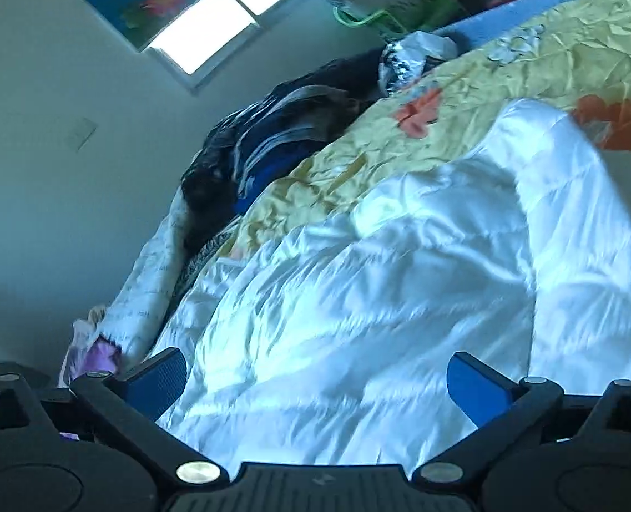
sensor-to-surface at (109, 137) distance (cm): 194.8
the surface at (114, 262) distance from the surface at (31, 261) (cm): 50.3
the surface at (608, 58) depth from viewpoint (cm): 31.5
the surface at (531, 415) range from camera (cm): 7.1
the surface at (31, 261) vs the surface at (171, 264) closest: surface at (171, 264)
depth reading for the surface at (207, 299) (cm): 54.9
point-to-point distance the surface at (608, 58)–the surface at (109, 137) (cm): 219.5
